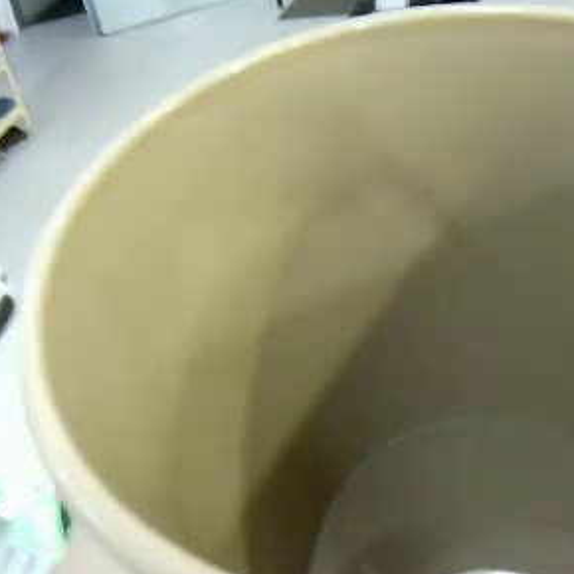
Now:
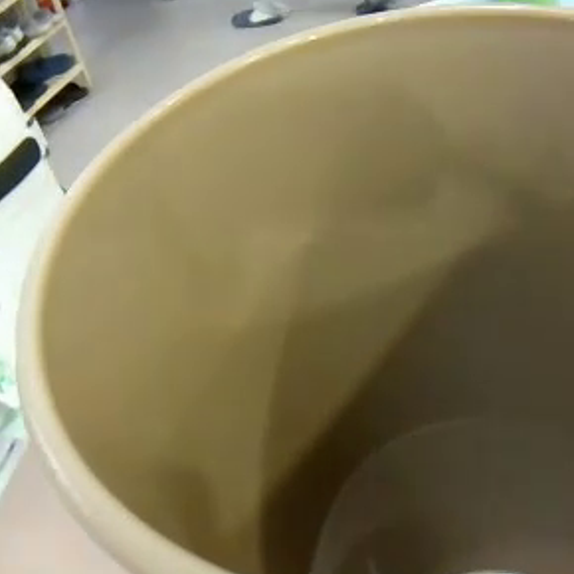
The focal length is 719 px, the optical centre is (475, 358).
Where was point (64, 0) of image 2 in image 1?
[2, 36]
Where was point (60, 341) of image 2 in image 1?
on the gripper
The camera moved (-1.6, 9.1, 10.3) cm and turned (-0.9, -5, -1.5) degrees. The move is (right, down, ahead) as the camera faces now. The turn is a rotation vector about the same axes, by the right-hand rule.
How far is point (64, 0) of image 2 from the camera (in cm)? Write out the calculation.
Match in image 1: (2, 36)
Lens distortion: too large to triangulate
Depth ≈ 391.9 cm
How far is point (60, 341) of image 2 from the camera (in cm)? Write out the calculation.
Match in image 1: it moves with the camera, so can't triangulate
Depth ≈ 7.0 cm
